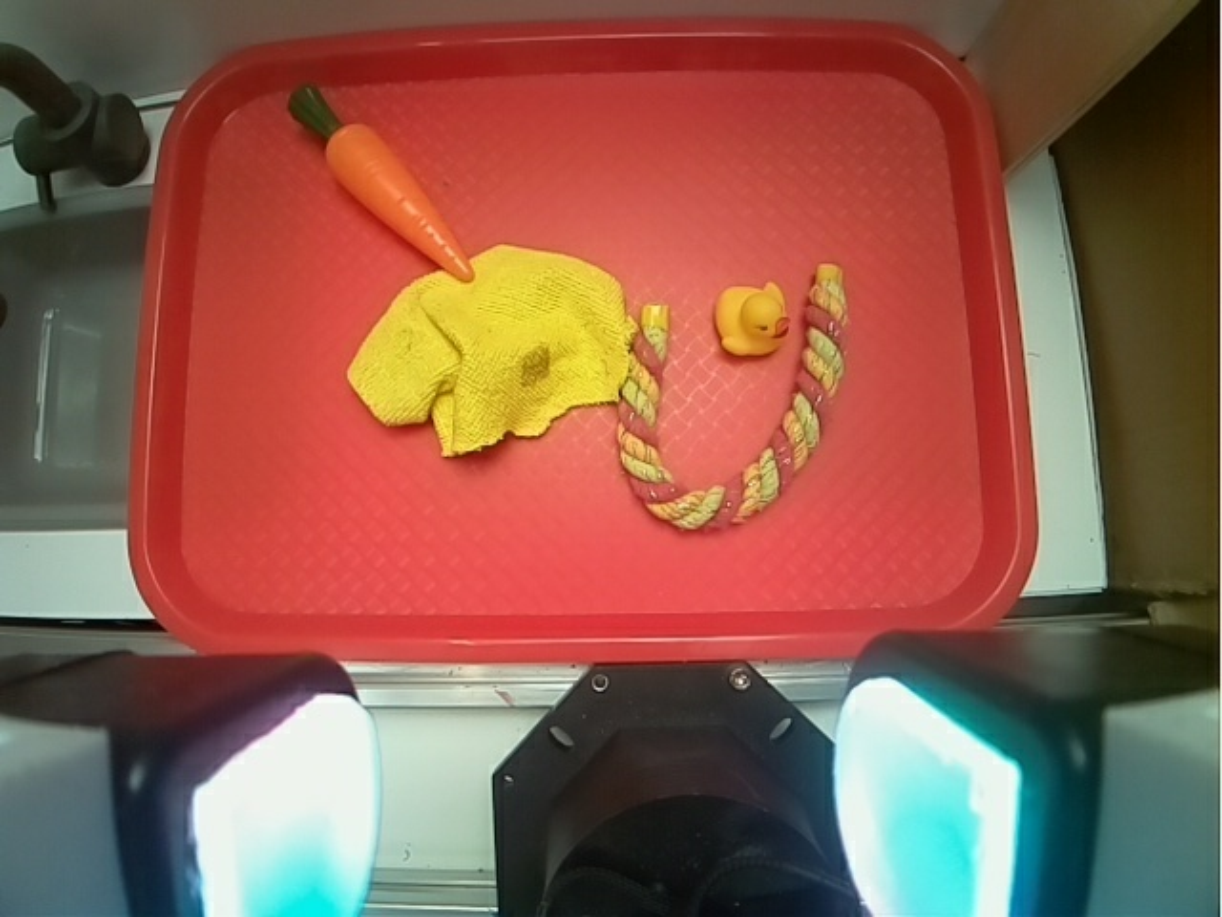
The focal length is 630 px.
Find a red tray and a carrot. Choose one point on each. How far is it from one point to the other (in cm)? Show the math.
Red tray: at (575, 572), depth ≈ 28.0 cm
Carrot: at (392, 193), depth ≈ 28.5 cm
Offset across the image ≈ 19.2 cm
Depth offset = 28.5 − 28.0 = 0.5 cm
Straight-line distance = √(offset across the image² + depth offset²) = √(19.2² + 0.5²) = 19.2 cm
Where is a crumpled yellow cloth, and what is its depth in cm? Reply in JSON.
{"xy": [495, 352], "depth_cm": 27.0}
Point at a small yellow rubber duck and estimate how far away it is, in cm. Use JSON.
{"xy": [749, 316], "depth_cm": 27.3}
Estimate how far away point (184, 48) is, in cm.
30.0
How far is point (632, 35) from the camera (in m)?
0.293
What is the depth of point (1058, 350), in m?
0.284
